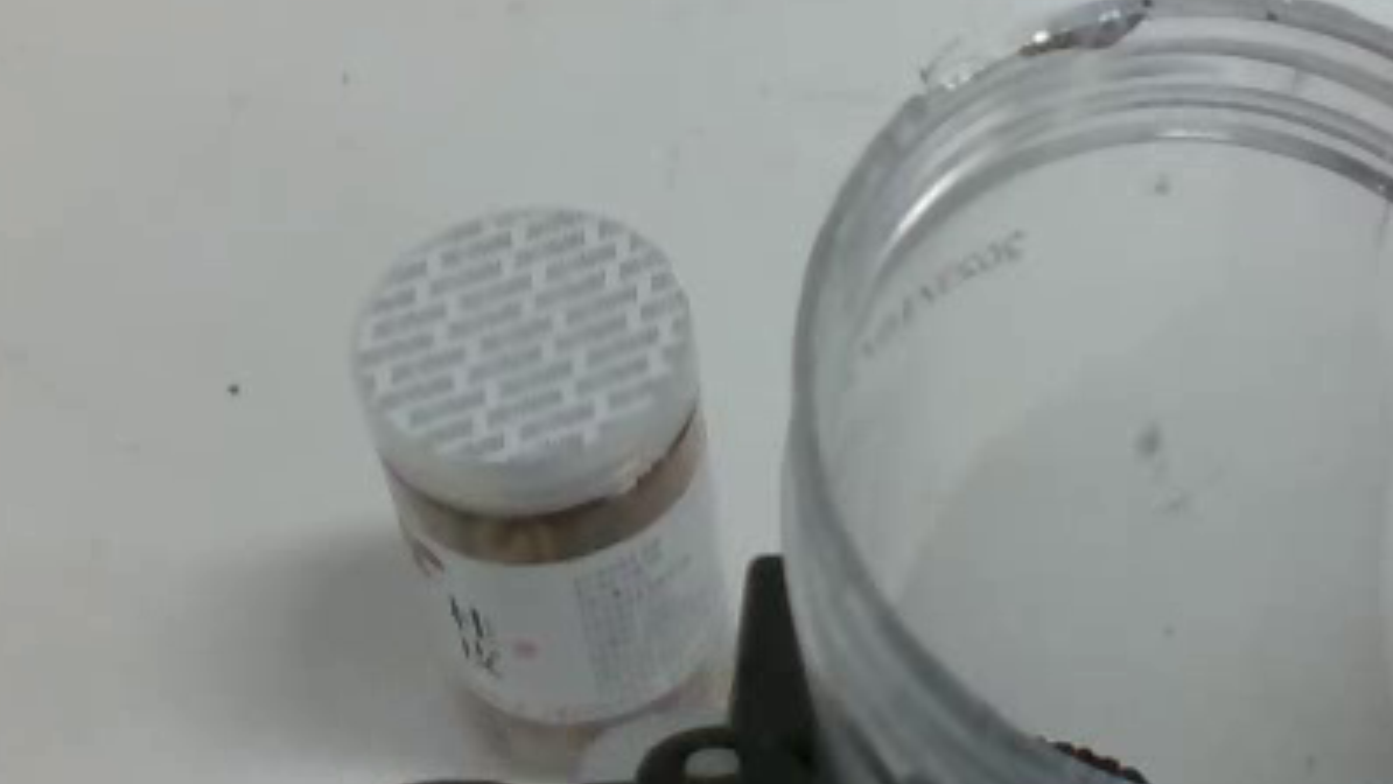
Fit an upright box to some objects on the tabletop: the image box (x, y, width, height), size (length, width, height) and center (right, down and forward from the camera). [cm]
small jar with lid: [354, 210, 378, 542]; [6.2, 6.0, 11.8]; [-2.7, 2.8, 43.8] cm

